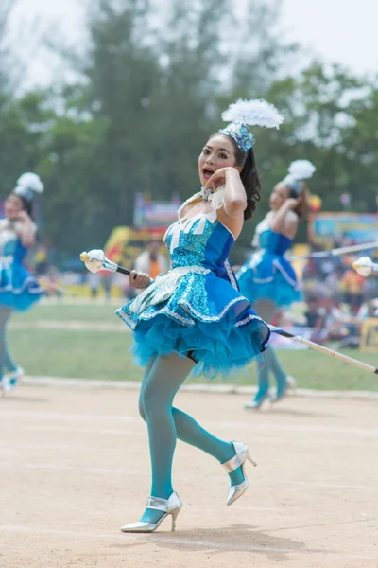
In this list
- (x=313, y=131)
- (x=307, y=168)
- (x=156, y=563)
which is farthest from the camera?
(x=313, y=131)

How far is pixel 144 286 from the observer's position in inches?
240

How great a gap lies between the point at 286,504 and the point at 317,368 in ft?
31.7

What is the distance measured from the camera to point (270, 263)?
1165 cm

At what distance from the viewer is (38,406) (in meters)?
11.7

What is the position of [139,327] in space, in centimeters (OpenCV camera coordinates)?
(-26, 22, 590)

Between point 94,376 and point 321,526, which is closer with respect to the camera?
point 321,526

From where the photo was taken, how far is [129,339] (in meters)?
22.8

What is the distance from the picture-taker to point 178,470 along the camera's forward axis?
308 inches

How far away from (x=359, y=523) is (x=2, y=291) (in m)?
7.30

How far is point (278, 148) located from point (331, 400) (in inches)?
2216

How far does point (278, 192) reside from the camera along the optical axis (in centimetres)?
1166

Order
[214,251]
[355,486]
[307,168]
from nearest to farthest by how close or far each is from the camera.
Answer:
[214,251]
[355,486]
[307,168]

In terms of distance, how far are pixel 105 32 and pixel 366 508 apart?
250ft

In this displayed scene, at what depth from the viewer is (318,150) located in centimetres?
6719

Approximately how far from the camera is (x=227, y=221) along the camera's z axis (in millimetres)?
6000

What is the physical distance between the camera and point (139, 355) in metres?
6.01

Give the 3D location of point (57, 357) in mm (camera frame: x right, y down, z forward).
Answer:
(-2071, 1151, 17859)

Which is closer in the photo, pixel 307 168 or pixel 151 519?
pixel 151 519

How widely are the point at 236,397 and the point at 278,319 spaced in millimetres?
8310

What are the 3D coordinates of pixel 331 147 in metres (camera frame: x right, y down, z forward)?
(8.44, -8.10, 67.44)

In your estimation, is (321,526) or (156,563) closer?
(156,563)

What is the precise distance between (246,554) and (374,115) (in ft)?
196
